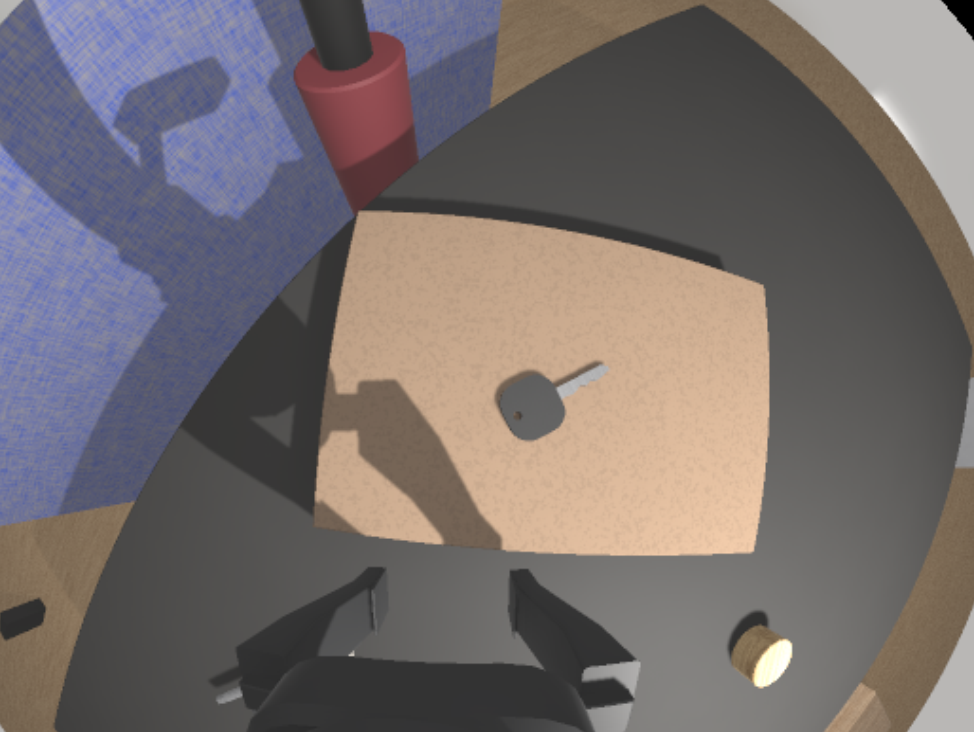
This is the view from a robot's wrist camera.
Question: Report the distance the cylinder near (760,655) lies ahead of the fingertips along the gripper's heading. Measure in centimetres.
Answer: About 2.5 cm along the axis.

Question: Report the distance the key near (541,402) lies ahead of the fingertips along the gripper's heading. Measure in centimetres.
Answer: About 1.5 cm along the axis.

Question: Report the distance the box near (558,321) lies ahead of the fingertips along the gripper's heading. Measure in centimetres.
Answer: About 2.0 cm along the axis.

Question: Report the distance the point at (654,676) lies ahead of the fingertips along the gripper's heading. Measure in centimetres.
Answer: About 5.0 cm along the axis.

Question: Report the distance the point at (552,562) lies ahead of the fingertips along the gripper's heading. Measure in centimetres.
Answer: About 5.0 cm along the axis.

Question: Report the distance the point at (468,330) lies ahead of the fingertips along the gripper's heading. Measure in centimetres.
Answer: About 1.9 cm along the axis.

